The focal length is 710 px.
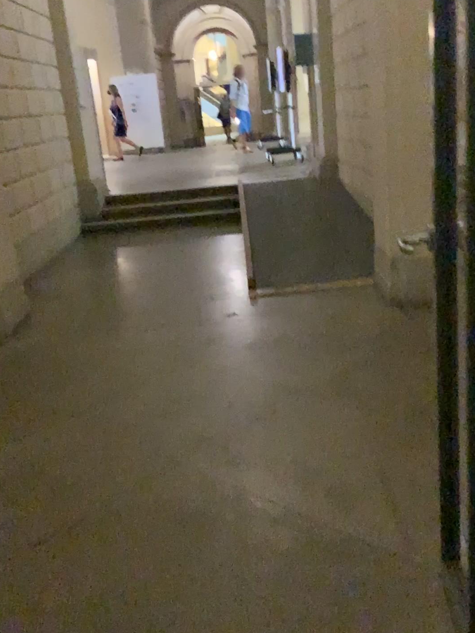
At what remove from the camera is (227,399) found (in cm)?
354

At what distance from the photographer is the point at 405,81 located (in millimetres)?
4385

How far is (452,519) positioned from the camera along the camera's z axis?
1873mm

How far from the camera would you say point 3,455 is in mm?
3176

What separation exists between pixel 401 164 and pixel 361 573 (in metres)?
3.03

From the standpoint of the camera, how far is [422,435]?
300 centimetres

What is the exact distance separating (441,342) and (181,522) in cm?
117

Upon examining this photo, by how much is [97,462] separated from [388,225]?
8.85 ft

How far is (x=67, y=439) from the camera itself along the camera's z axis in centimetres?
327

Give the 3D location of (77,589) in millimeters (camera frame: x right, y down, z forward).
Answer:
(-500, 853, 2236)

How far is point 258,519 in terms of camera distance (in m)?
2.51

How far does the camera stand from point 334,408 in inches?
131

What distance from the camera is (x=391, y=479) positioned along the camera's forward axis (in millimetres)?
2687

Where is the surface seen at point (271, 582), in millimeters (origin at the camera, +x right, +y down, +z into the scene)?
(103, 810, 2171)

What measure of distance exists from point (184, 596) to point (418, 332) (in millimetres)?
2532

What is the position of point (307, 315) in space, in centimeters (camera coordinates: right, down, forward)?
(47, -1, 469)
